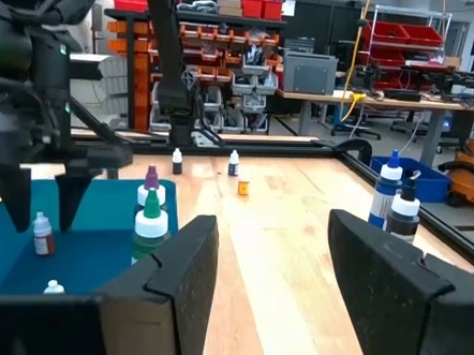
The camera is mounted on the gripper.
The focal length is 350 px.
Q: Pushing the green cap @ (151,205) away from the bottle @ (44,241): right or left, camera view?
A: right
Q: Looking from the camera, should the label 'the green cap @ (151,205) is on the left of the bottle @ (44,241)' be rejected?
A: yes
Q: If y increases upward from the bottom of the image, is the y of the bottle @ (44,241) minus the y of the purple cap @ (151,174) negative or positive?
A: negative
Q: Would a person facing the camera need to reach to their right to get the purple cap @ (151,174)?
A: yes
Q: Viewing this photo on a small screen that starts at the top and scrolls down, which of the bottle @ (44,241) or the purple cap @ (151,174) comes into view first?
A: the purple cap
